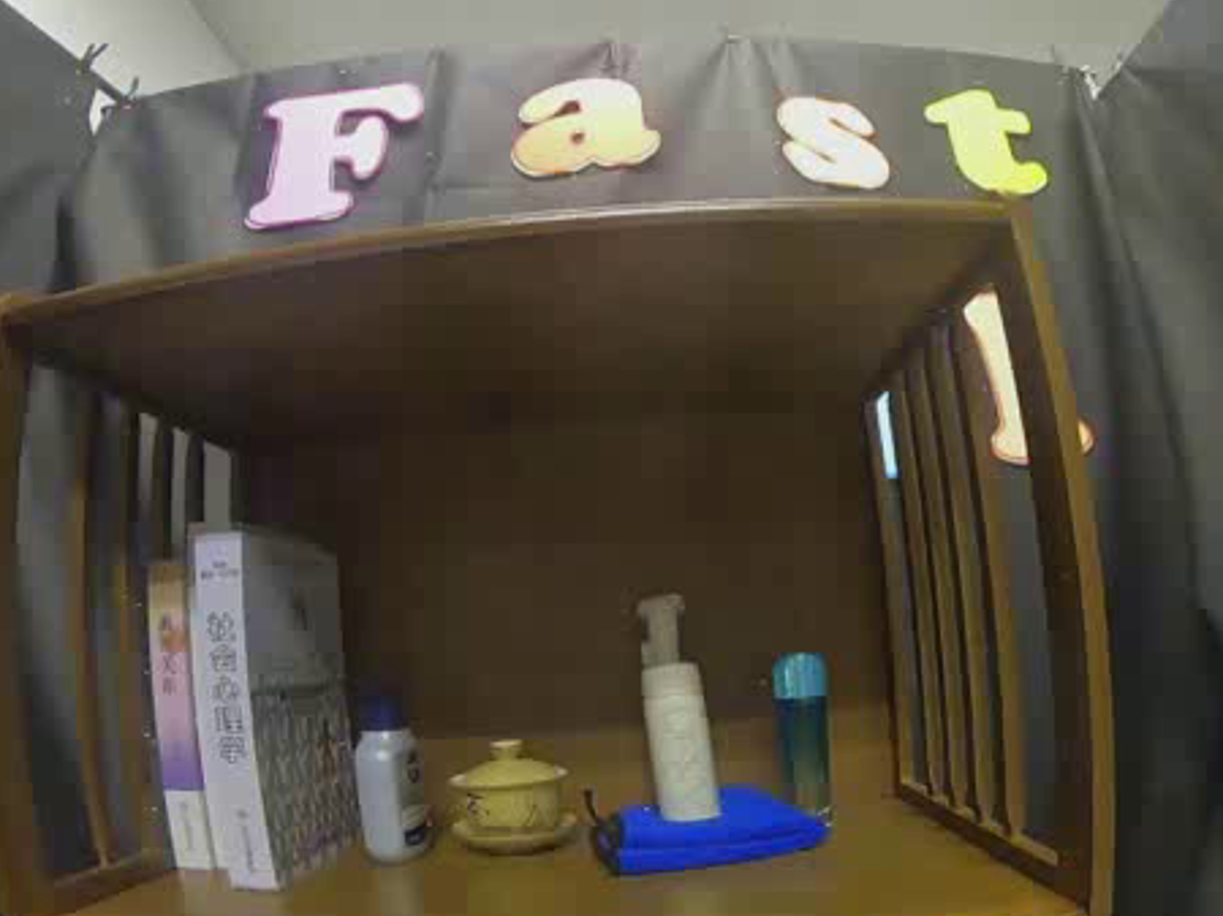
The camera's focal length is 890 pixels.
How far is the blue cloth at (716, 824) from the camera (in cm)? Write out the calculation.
True span ≈ 11.9 cm
Opposite edges: (619, 839), (805, 812)
Span in pixels = √((805 − 619)² + (839 − 812)²) = 188 px
Distance from the camera = focal length × true span / span in pixels = 890 × 11.9 / 188 = 56.3 cm
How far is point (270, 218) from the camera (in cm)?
114.8
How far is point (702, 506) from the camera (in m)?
0.71
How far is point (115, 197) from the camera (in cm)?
108.4
